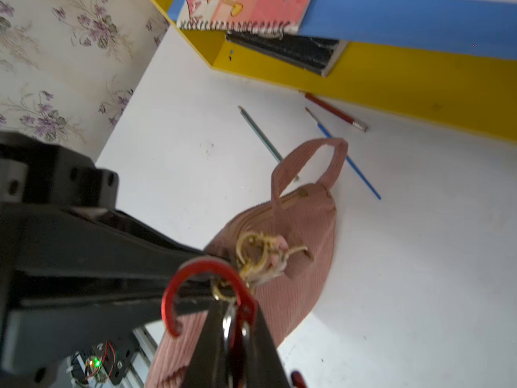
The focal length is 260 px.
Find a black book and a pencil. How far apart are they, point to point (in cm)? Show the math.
Black book: at (314, 53), depth ~ 39.3 cm
Pencil: at (311, 97), depth ~ 40.1 cm
Offset across the image ~ 6.0 cm
Depth offset = 40.1 - 39.3 = 0.8 cm
Distance = sqrt(offset across the image**2 + depth offset**2) = sqrt(6.0**2 + 0.8**2) = 6.1 cm
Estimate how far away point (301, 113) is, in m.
0.407
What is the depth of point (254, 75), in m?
0.460
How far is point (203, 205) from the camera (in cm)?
44.9
